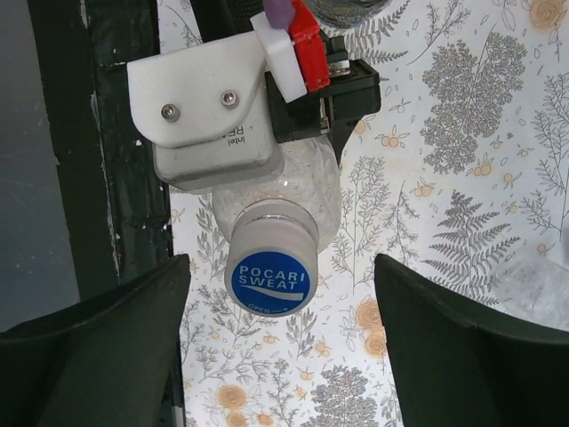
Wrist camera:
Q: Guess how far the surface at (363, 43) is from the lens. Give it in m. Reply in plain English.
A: Its depth is about 0.318 meters.
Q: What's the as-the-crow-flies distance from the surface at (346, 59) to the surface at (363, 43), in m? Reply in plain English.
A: 0.192 meters or so.
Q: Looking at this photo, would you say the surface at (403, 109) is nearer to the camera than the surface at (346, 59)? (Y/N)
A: N
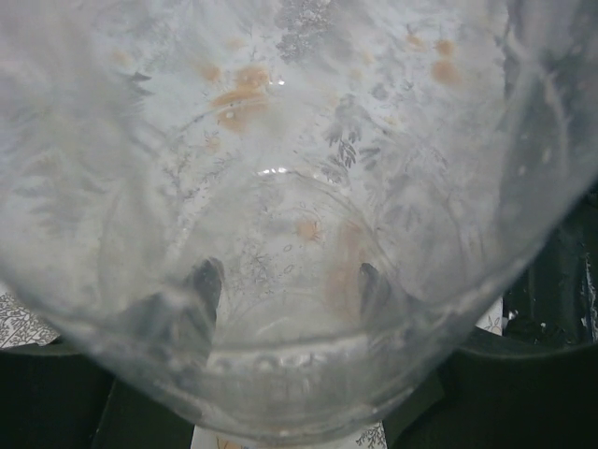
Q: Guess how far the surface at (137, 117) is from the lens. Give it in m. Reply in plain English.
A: Its depth is about 0.286 meters.
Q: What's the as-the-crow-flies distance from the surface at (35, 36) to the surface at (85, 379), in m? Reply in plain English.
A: 0.383 meters or so.
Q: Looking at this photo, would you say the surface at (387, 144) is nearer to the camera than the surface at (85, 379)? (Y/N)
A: N
